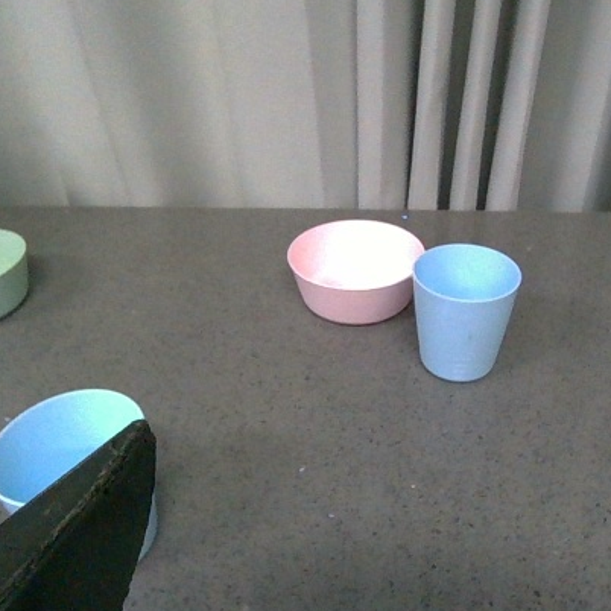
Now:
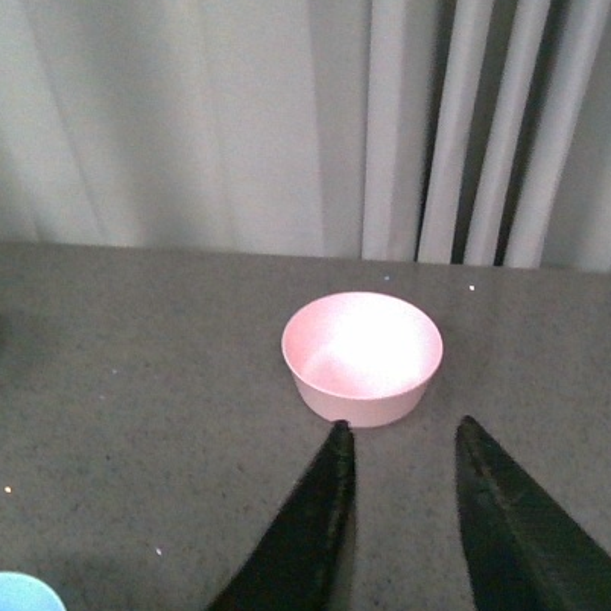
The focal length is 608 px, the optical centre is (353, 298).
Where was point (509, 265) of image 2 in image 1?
[490, 209]
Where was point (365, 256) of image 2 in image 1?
[361, 206]
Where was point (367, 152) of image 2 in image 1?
[358, 107]
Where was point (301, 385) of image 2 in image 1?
[305, 287]
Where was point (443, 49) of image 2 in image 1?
[419, 12]
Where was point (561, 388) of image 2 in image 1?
[532, 294]
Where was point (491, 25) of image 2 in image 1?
out of view
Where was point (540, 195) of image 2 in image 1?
[512, 140]
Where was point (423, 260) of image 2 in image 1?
[412, 207]
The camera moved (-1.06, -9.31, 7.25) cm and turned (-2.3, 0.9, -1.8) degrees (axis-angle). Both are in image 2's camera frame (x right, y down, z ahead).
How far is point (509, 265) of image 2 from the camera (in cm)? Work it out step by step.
Same point in image 1: (490, 209)
Lens distortion: small
Without the rotation = (490, 209) rotated by (2.3, -0.9, 1.8) degrees = (484, 188)
Shift in y = 188 - 265 = -77 px
Pixels from centre = 188 - 298 = -110 px
Depth = (focal length * move down - pixels from centre * move ahead) / shift = (608 * (-9.31) - (-110) * 7.25) / (-77) = (-5660.48 - (-797.5)) / (-77) = -4862.98 / (-77) = 63.2 cm
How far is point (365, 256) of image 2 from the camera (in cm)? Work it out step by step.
Same point in image 1: (361, 206)
Lens distortion: small
Without the rotation = (361, 206) rotated by (2.3, -0.9, 1.8) degrees = (355, 181)
Shift in y = 181 - 256 = -75 px
Pixels from centre = 181 - 298 = -117 px
Depth = (focal length * move down - pixels from centre * move ahead) / shift = (608 * (-9.31) - (-117) * 7.25) / (-75) = (-5660.48 - (-848.25)) / (-75) = -4812.23 / (-75) = 64.2 cm
